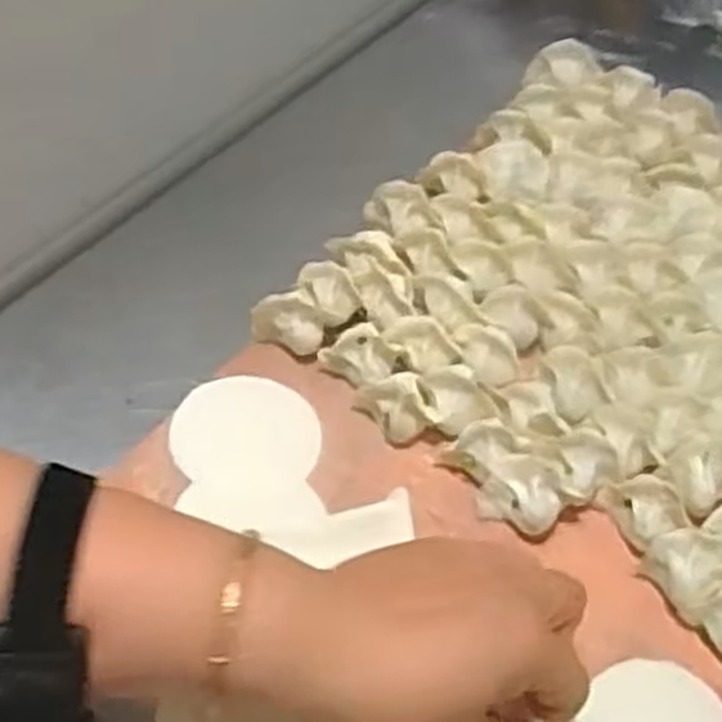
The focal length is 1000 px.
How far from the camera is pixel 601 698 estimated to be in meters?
0.449

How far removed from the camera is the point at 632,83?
657mm

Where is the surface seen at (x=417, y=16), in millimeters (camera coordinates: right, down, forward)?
(41, -252, 741)

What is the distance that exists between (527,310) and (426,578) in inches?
8.52

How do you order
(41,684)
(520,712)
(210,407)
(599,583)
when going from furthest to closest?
(210,407)
(599,583)
(520,712)
(41,684)

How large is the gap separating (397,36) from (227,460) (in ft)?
1.216

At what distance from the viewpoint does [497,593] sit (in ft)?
1.228

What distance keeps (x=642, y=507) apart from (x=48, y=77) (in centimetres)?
37.6

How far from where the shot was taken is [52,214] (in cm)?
57.9

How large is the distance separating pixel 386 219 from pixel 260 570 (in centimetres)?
29.6

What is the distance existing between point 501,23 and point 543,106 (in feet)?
0.538

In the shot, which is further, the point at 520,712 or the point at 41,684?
the point at 520,712

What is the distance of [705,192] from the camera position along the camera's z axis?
1.941 ft

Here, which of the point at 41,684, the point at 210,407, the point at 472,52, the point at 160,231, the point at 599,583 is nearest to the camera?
the point at 41,684

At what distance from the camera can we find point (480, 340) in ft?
1.738

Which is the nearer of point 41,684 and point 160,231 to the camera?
point 41,684

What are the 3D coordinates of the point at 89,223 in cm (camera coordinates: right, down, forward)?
(-16.5, -8.3, 60.4)

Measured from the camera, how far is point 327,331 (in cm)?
54.4

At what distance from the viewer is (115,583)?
1.075 feet

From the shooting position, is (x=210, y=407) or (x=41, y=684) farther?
(x=210, y=407)

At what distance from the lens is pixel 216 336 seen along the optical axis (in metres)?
0.564

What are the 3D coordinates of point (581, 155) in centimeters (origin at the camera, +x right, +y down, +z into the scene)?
(13.3, -12.4, 61.2)

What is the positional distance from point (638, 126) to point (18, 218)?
0.381 m
